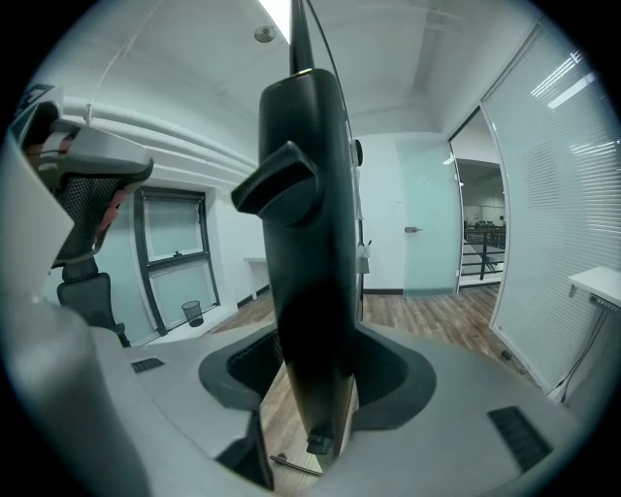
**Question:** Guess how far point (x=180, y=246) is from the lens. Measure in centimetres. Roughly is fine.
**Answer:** 156cm from the camera.

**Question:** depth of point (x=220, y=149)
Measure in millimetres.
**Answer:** Roughly 1226mm.

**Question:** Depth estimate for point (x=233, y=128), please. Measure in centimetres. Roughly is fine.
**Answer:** The depth is 178cm.

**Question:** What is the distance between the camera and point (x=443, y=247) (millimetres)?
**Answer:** Somewhere near 1724mm.

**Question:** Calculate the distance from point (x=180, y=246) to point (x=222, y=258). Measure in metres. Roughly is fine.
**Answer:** Close to 0.60m.

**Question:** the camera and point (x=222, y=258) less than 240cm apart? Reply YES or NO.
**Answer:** YES

